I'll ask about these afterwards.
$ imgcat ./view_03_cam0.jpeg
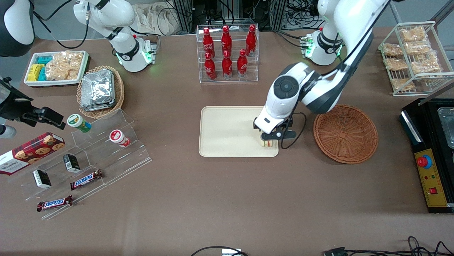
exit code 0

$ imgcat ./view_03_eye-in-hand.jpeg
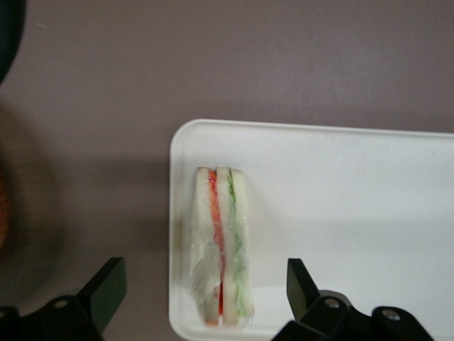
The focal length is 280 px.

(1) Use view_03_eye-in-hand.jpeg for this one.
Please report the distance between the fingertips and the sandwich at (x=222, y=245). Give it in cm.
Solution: Estimated at 9.1 cm.
